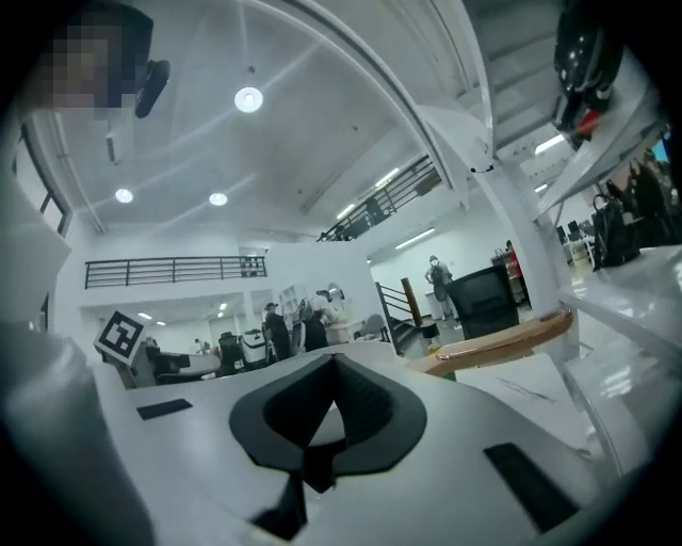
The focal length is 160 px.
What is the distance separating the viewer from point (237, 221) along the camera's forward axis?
14.786 ft

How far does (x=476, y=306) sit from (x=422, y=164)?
11.472ft

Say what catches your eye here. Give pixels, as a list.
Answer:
- handle (501,342)

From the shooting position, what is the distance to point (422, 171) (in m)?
3.106

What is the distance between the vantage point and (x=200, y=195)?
10.770ft

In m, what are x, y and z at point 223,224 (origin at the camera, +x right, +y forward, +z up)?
(-3.681, 4.278, 1.448)

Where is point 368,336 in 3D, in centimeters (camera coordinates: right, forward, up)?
(40.5, 229.1, -98.3)

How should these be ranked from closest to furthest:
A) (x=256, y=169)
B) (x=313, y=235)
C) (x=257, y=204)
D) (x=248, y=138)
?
(x=248, y=138) → (x=256, y=169) → (x=257, y=204) → (x=313, y=235)

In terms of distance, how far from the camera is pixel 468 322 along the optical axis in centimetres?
110.6

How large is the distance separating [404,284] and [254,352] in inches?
140.43

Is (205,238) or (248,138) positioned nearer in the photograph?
(248,138)

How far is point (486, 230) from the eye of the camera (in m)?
2.777

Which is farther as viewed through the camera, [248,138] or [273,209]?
[273,209]

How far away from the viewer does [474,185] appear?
2.397m

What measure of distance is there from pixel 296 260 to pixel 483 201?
4.560 meters

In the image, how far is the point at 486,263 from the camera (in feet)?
9.027

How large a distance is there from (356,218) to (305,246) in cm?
181.5

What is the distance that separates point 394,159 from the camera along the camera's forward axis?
4.225 m
